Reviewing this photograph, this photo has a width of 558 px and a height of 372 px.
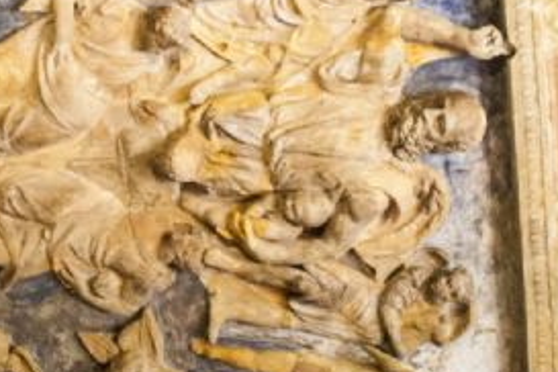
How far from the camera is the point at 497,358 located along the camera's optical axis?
293 inches

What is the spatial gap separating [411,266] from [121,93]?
2.21 m

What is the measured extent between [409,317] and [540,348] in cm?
87

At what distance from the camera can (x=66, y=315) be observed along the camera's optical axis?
7454mm

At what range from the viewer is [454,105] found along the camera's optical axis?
264 inches

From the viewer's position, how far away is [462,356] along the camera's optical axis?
741 cm

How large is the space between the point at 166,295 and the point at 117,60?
1.66m

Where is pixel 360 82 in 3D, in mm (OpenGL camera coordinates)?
(502, 642, -6777)

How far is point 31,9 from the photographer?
683 cm

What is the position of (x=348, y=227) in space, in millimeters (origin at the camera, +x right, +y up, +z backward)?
(429, -262, -6808)

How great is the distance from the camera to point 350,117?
6807mm

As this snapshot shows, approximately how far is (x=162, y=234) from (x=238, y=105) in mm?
1027

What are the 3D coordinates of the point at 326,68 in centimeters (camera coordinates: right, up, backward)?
(29, 73, -676)

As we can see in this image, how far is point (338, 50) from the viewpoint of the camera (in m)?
6.79

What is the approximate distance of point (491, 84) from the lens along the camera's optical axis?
6990 mm

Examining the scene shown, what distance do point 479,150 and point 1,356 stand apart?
3.54m

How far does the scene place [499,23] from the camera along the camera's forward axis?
267 inches

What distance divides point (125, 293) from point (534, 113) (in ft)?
9.50
